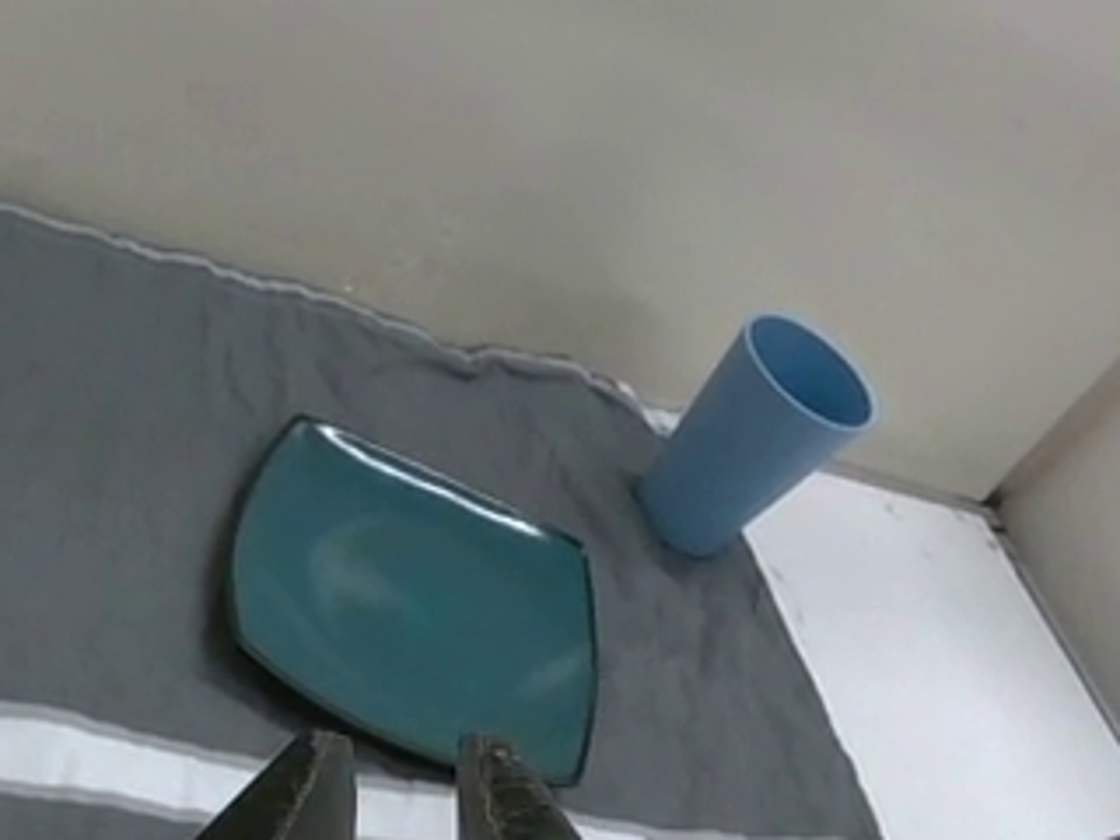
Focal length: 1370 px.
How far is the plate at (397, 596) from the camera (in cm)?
64.1
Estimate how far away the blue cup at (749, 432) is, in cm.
75.6
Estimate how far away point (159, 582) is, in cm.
57.6
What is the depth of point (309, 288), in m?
0.777
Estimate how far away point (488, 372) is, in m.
0.789
